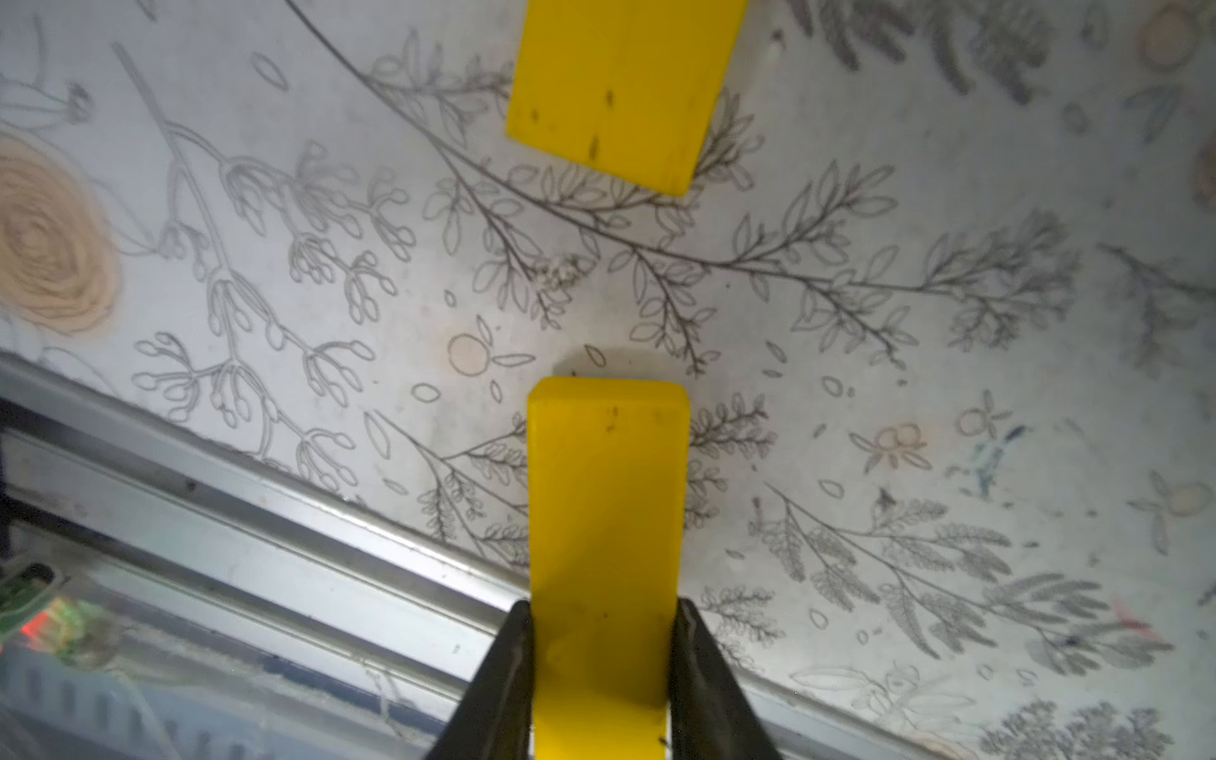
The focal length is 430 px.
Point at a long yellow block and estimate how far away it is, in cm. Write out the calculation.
Location: (605, 429)
Opposite edges: (531, 569), (677, 569)
Apparent size = 677 − 531 = 146 px
Real size ≈ 2.9 cm
Depth = focal length × real size / apparent size = 430 × 2.9 / 146 = 8.5 cm
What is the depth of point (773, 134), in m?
0.076
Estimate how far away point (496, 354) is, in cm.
9.3
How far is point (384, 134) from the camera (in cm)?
8.0
